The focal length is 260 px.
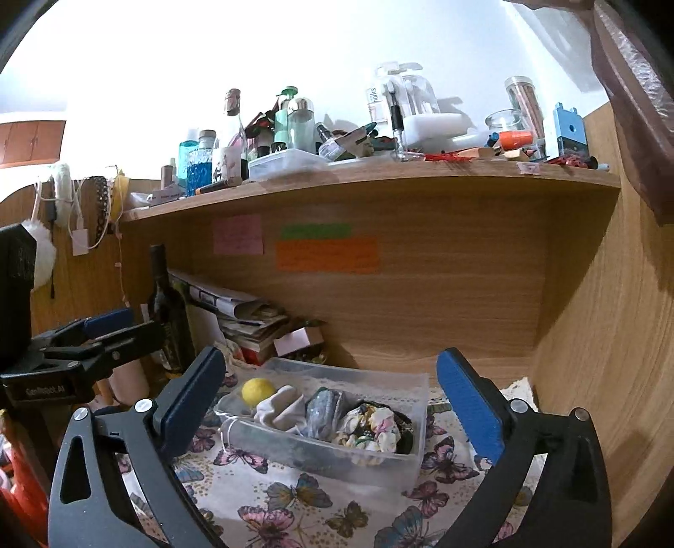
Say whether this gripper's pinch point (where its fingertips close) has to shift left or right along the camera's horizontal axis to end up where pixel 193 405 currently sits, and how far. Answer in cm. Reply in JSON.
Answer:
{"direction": "left", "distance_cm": 4.9}

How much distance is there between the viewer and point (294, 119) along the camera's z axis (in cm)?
34.3

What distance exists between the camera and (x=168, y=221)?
525 millimetres

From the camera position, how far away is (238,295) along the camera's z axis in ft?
1.543

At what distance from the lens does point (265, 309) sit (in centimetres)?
52.6

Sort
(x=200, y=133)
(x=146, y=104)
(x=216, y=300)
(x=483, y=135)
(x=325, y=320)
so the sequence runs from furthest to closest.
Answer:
(x=146, y=104) > (x=325, y=320) > (x=216, y=300) > (x=200, y=133) > (x=483, y=135)

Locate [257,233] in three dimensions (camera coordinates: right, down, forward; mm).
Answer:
(-156, -97, 533)

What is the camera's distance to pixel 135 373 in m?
0.376

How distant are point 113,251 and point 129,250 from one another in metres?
0.042

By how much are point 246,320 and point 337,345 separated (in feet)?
0.629

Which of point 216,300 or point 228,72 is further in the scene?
point 228,72

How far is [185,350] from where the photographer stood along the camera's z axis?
407 millimetres

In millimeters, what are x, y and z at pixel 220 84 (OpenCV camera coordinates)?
(-291, -518, 500)

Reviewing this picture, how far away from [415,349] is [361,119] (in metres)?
0.451

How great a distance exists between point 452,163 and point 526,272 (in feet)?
1.021

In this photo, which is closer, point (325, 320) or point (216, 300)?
point (216, 300)

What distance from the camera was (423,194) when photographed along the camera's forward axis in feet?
1.184

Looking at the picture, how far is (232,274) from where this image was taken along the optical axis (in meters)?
0.578

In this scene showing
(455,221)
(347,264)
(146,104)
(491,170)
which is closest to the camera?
(491,170)

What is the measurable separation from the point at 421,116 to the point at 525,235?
28.8 centimetres

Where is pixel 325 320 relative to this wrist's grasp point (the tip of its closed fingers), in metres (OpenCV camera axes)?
(-0.012, 0.047, 0.394)

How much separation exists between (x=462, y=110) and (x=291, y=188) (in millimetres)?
373

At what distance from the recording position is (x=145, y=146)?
0.631 meters

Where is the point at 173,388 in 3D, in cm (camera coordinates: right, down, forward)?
(-5.5, 3.8, 7.3)

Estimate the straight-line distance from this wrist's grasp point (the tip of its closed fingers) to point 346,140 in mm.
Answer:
180

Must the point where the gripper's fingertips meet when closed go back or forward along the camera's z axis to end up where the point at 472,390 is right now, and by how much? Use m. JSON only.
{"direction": "back", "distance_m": 0.056}

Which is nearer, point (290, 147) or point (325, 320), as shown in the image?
point (290, 147)
